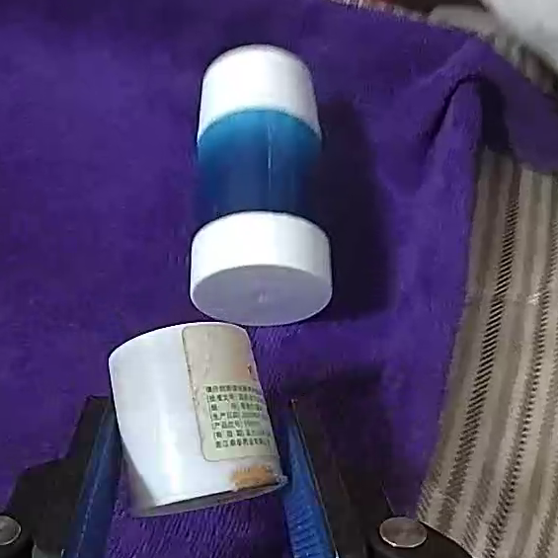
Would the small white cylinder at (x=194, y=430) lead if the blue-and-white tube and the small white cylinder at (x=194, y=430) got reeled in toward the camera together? yes
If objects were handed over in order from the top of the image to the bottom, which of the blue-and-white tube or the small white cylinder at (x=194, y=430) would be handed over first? the blue-and-white tube
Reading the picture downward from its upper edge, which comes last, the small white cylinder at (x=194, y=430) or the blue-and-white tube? the small white cylinder
